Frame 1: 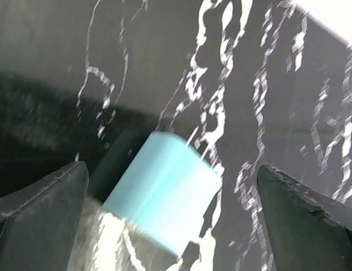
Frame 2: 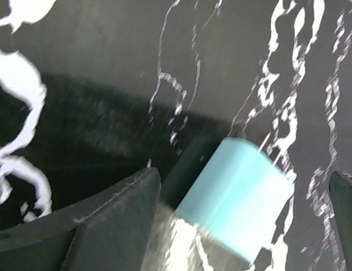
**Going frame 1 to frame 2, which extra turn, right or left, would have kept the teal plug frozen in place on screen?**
right

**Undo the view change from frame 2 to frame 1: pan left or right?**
left

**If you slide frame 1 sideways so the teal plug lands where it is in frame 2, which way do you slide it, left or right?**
right

